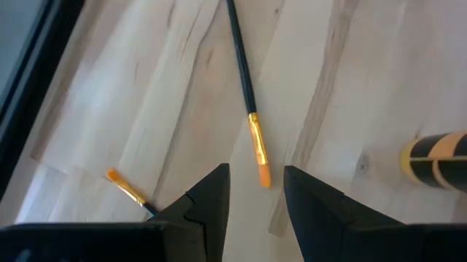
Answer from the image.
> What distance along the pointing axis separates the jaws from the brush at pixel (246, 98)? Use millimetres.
About 82 millimetres.
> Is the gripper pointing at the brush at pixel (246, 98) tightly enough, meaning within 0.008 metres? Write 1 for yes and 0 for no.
0
